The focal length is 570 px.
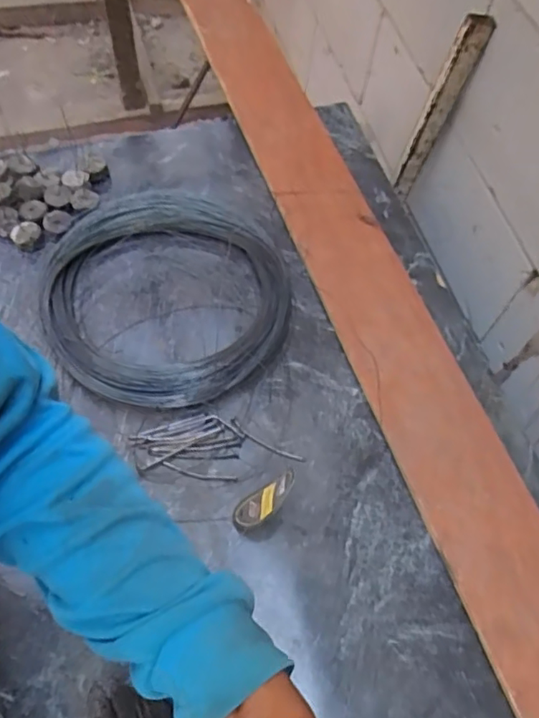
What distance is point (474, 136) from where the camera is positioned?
32.94 inches

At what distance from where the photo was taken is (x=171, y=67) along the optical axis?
1997mm

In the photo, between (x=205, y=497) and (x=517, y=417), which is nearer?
(x=205, y=497)

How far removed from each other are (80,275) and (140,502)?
468 millimetres

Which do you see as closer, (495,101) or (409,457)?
(409,457)

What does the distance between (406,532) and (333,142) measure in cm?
58.1

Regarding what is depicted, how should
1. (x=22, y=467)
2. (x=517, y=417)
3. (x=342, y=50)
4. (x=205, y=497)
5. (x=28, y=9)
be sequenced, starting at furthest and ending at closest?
1. (x=28, y=9)
2. (x=342, y=50)
3. (x=517, y=417)
4. (x=205, y=497)
5. (x=22, y=467)

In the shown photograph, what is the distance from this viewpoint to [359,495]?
0.607 metres

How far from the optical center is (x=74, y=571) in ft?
1.029

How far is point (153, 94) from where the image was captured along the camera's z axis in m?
1.831

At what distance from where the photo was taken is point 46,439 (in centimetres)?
33.8

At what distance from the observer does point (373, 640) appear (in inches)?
20.97

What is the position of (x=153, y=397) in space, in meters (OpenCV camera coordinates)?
(-0.126, 0.044, 0.620)

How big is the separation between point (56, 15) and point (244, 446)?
74.56 inches

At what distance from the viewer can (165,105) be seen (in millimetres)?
1924

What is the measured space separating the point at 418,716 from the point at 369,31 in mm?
1133

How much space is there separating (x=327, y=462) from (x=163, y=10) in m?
2.006

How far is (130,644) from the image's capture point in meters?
0.295

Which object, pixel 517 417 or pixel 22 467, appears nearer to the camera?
pixel 22 467

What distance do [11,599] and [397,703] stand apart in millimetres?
375

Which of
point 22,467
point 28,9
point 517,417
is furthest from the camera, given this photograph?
point 28,9

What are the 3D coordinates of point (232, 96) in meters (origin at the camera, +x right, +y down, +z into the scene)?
(-0.054, -0.393, 0.884)

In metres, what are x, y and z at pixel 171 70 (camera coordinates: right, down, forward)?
(-0.327, -0.968, 1.985)
